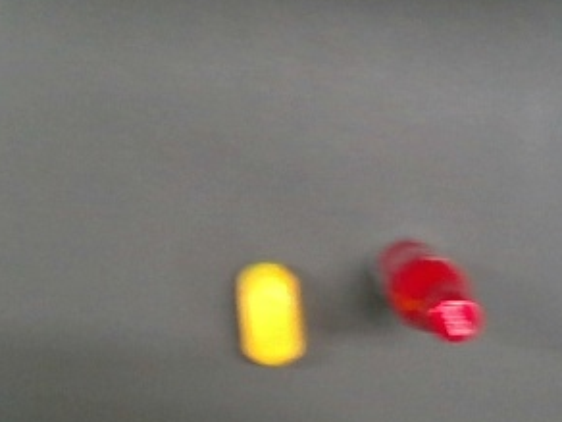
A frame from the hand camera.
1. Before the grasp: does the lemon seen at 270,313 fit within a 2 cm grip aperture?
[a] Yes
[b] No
b
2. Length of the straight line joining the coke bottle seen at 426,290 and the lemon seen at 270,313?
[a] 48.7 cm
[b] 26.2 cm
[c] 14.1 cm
c
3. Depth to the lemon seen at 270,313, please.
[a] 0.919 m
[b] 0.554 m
b
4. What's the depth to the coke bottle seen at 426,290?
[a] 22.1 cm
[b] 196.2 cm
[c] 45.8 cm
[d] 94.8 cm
c
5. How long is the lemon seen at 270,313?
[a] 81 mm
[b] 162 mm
a
